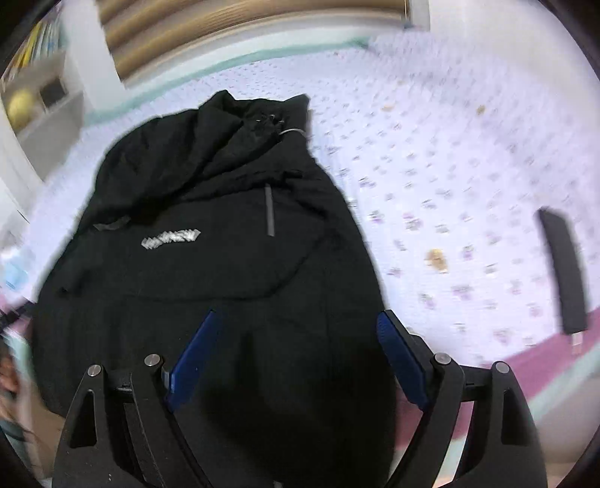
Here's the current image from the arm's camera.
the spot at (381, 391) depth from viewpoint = 12 cm
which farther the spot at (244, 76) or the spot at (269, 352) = the spot at (244, 76)
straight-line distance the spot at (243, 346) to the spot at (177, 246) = 13 cm
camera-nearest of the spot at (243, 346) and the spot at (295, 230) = the spot at (243, 346)
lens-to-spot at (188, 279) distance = 18 cm
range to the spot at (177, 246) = 21 cm
